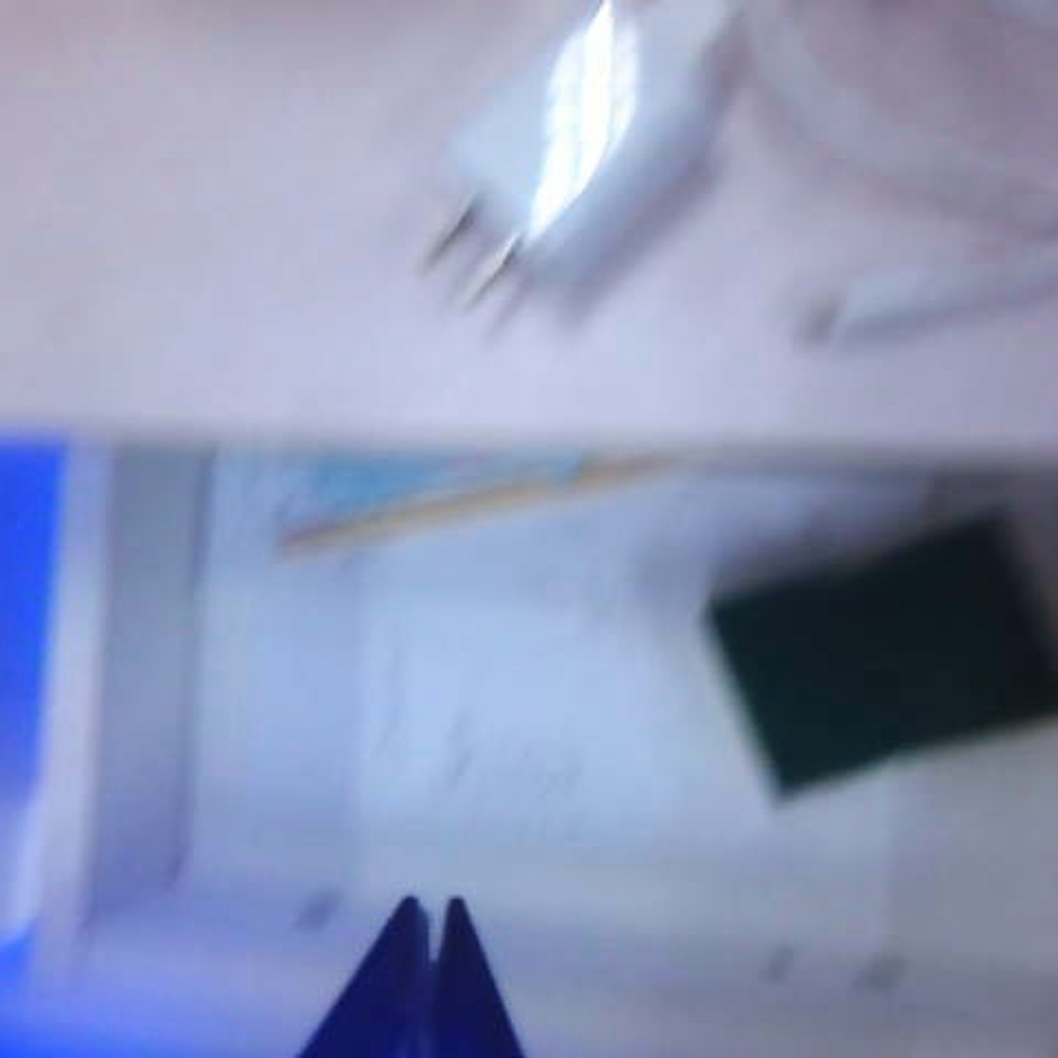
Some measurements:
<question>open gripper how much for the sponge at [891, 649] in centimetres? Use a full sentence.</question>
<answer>The physical width of the sponge at [891, 649] comes out to 6.6 cm.</answer>
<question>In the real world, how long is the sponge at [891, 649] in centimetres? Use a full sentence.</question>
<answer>The object referred to as the sponge at [891, 649] is roughly 10.3 cm long.</answer>
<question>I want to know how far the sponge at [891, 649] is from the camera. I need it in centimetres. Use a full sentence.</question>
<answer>The sponge at [891, 649] sits 33.9 cm from the camera.</answer>
